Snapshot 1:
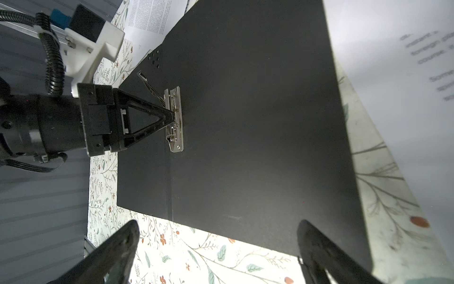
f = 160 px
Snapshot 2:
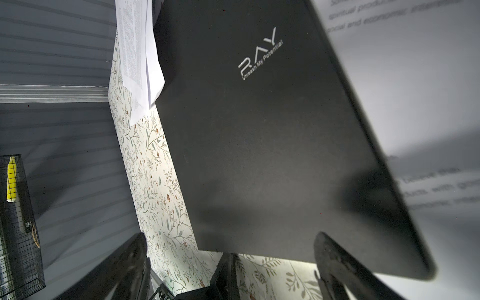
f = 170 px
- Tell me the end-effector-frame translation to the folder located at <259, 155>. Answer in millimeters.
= right by 27, then up by 11, then forward by 72
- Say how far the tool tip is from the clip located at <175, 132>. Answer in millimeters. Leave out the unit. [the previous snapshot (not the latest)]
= 191
